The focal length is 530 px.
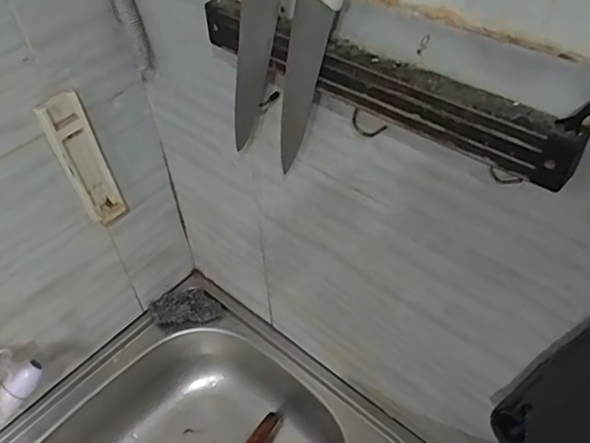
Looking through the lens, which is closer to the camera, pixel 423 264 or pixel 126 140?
pixel 423 264

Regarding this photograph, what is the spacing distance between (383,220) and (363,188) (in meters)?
0.038

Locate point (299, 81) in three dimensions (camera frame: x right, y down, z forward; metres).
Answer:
(0.004, -0.119, 0.451)

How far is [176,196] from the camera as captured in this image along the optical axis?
810mm

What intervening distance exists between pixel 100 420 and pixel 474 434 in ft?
1.902

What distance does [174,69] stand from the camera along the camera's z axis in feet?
2.042

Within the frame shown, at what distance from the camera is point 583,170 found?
0.346 m

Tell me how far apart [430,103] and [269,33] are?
0.154 m

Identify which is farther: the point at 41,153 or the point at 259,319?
the point at 259,319

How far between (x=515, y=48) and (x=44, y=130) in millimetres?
496

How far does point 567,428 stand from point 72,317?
2.097ft

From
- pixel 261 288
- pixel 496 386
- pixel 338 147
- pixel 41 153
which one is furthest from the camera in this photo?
pixel 261 288

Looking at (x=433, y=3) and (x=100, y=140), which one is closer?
(x=433, y=3)

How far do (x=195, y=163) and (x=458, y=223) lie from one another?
0.391 m

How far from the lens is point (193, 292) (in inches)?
35.47

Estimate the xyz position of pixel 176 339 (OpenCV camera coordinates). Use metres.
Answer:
(-0.208, 0.206, 0.917)

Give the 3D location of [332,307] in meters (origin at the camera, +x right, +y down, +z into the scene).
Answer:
(0.049, 0.112, 0.689)

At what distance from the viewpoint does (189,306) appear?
888 millimetres

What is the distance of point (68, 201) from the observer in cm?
66.5

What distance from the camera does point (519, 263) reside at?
0.434 meters

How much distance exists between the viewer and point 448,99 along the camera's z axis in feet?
1.197

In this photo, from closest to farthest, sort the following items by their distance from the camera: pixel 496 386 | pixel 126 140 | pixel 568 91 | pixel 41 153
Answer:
pixel 568 91 → pixel 496 386 → pixel 41 153 → pixel 126 140

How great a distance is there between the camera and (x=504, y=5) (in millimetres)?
335
